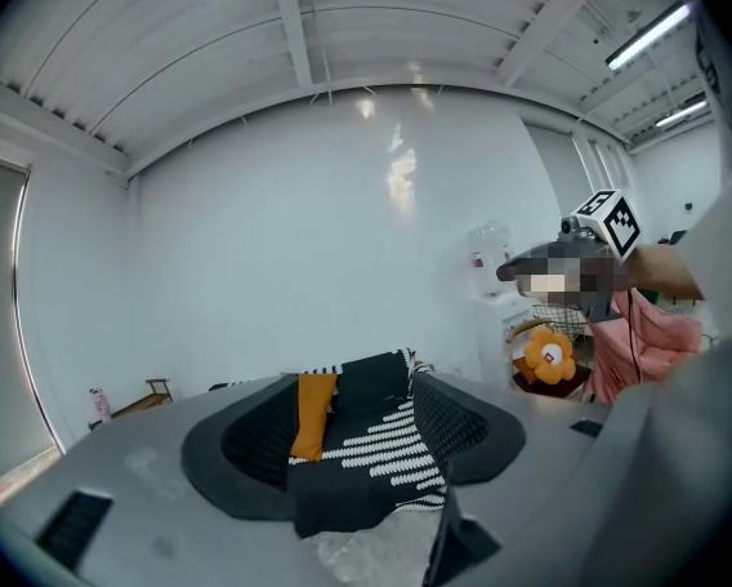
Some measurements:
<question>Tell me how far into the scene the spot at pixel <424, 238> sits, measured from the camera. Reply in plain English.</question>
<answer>Its depth is about 1.28 metres.</answer>
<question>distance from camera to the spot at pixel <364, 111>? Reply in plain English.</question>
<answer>Somewhere near 1.18 metres.</answer>
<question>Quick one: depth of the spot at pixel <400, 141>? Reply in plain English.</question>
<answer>I'd estimate 1.22 metres.</answer>
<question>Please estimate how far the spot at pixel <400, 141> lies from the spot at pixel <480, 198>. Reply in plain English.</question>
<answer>Around 0.75 metres, point to point.</answer>
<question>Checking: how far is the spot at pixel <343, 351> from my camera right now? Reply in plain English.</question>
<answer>Somewhere near 1.29 metres.</answer>
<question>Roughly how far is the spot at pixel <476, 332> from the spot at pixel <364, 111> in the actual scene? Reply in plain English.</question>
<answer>approx 1.93 metres</answer>
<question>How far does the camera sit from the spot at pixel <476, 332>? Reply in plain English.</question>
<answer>Maybe 1.36 metres.</answer>
